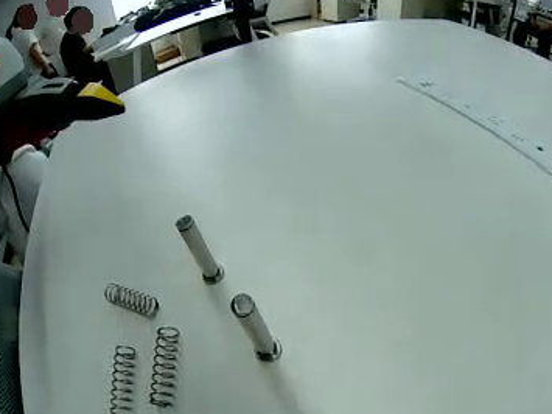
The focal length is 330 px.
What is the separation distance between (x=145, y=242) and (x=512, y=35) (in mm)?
4521

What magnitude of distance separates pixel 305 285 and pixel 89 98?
0.23 metres

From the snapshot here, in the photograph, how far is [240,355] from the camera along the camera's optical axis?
193mm

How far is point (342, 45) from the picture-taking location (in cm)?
64.0

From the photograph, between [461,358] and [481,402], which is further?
[461,358]

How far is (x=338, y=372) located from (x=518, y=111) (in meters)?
0.46

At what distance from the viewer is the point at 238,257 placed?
0.827ft

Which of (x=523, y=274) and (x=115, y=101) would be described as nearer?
(x=523, y=274)

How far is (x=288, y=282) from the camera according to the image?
0.23m

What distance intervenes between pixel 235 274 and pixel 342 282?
0.260ft

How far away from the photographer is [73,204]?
374 mm

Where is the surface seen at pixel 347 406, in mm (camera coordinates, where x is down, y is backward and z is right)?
(111, -156, 37)

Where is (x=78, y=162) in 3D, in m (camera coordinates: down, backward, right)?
(-0.090, -0.463, -0.318)

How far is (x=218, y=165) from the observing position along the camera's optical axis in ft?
1.15

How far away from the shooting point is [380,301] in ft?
0.66

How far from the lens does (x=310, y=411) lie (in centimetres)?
15.8

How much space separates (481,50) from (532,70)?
0.13 metres

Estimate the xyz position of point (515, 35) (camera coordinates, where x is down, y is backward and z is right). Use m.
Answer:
(-2.442, -2.974, 2.741)

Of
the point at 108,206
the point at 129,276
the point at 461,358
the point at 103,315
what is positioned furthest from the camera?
the point at 108,206

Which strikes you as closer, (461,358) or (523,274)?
(461,358)

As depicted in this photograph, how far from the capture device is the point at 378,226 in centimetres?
25.1

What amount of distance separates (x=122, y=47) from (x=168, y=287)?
2.04 m

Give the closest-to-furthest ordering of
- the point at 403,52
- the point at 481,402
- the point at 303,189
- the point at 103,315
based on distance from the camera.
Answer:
the point at 481,402
the point at 103,315
the point at 303,189
the point at 403,52
